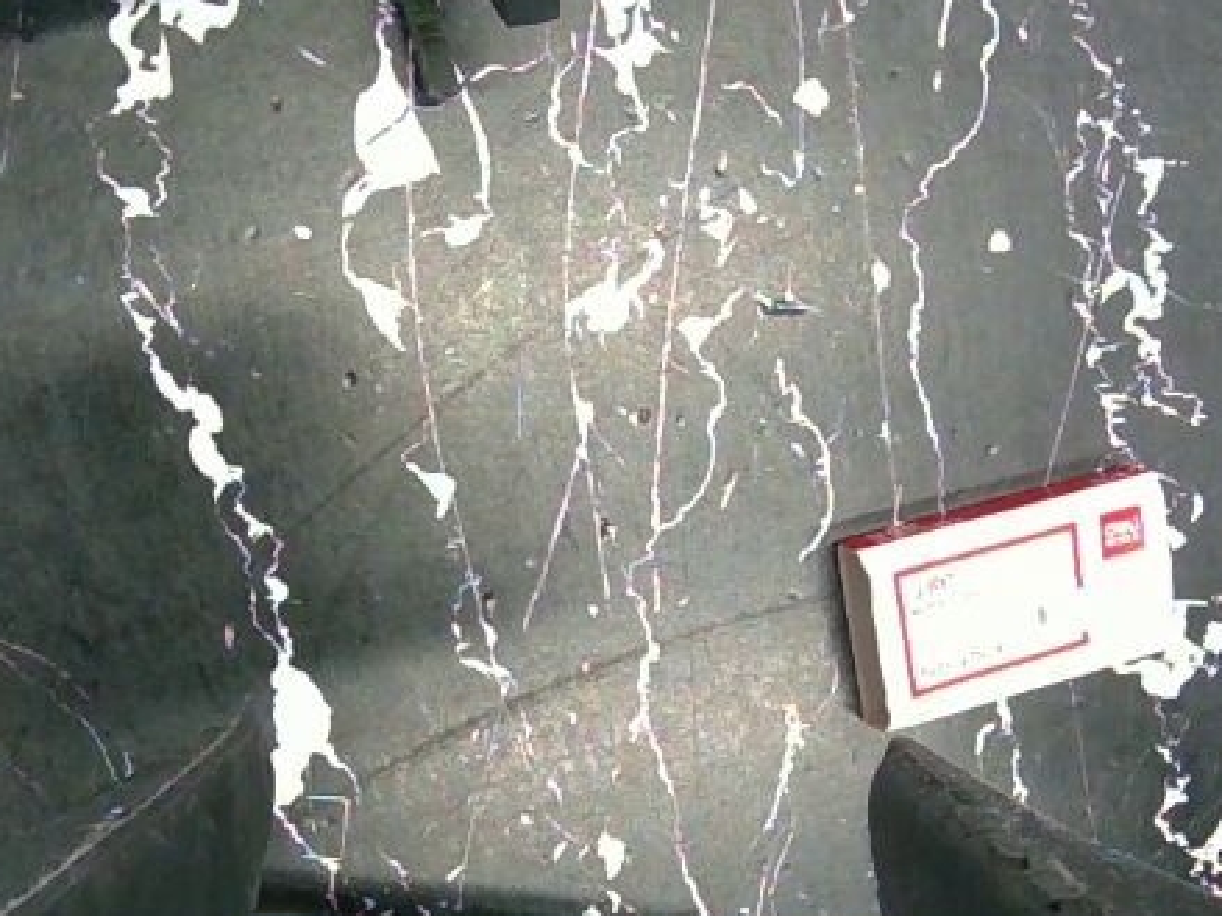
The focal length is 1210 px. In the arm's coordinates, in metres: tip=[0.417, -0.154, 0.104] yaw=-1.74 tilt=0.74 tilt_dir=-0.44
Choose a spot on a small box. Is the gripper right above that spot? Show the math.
Small box: pixel (1006, 597)
Where the gripper would land: (460, 628)
Gap right in the picture: about 0.109 m
Gap up in the picture: about 0.004 m
Picture right, in the arm's axes = (cos(yaw), sin(yaw)) = (cos(-1.74), sin(-1.74)) = (-0.168, -0.986)
Picture up, in the arm's axes = (-sin(yaw), cos(yaw)) = (0.986, -0.168)
Move = gap right * picture right + gap up * picture up = 0.109 * (-0.168, -0.986) + 0.004 * (0.986, -0.168) = (-0.014, -0.108) m
Target = tip + move = (0.417, -0.154) + (-0.014, -0.108) = (0.403, -0.262) m
Length of the move = sqrt((-0.014)^2 + (-0.108)^2) = 0.109 m
Lined up (within 0.02 m)? 0.109 >= 0.02, so no
